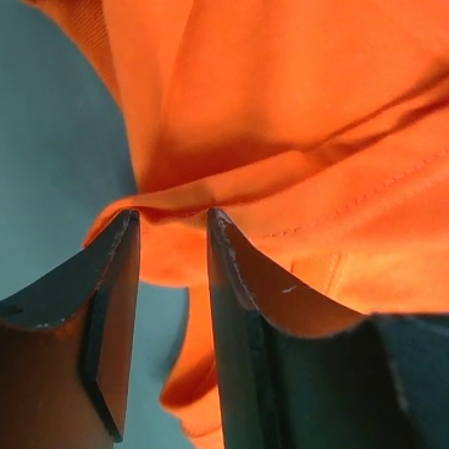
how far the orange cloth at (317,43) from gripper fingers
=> ~2.7 in
